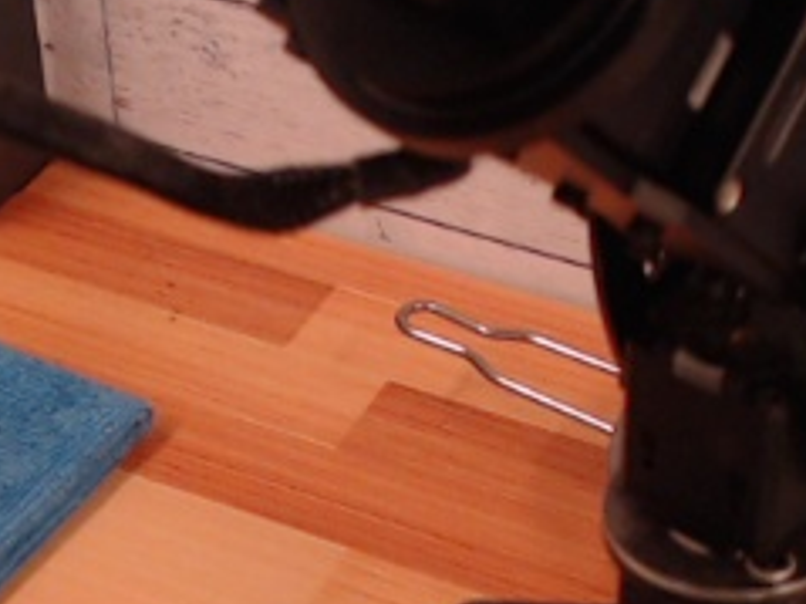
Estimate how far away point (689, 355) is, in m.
0.296
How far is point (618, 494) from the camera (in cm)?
32.7
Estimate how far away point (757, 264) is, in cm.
26.0
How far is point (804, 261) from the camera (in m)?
0.267
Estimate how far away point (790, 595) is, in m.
0.312
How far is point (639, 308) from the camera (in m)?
0.314
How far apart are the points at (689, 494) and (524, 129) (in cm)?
9.7
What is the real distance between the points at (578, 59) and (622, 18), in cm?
0.6
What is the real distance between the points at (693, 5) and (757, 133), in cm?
1.9
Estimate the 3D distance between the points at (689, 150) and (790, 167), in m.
0.015
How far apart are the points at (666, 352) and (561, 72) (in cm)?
9.7
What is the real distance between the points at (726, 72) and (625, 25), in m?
0.046
